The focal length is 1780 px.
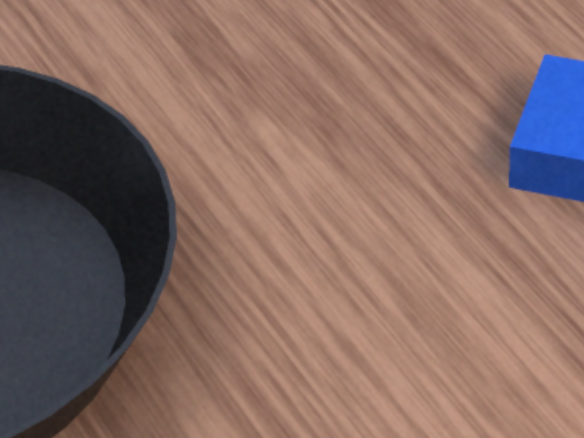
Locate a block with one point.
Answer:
(578, 130)

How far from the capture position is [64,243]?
0.801 metres

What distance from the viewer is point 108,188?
0.803m

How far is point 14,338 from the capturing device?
30.04 inches

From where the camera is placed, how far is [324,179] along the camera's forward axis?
0.825m

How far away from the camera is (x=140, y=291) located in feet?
2.474

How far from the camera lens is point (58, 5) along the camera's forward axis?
928 mm

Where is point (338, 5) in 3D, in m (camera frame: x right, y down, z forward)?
(0.024, -0.110, 0.914)

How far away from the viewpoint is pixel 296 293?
77.6cm

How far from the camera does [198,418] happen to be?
2.398 feet

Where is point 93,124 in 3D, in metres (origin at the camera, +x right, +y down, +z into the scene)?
(-0.089, -0.043, 0.807)
